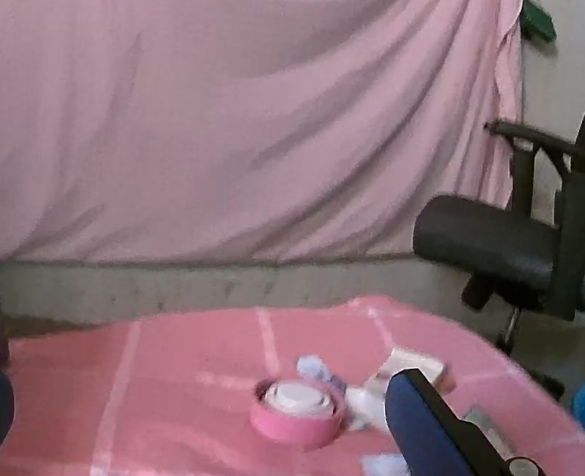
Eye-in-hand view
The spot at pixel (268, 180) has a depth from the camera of 109.4 centimetres.
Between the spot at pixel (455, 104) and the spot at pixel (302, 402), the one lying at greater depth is the spot at pixel (455, 104).
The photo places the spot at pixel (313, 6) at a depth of 99.2 centimetres.
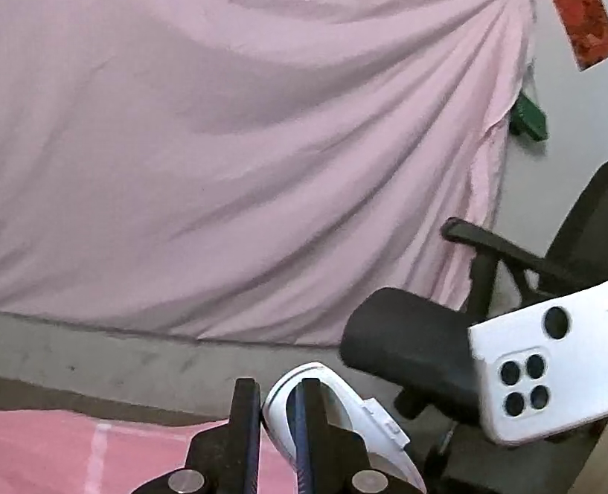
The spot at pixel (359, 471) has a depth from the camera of 8.1 centimetres.
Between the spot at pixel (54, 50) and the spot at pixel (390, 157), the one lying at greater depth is the spot at pixel (390, 157).
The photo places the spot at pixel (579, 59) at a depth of 126.1 centimetres.
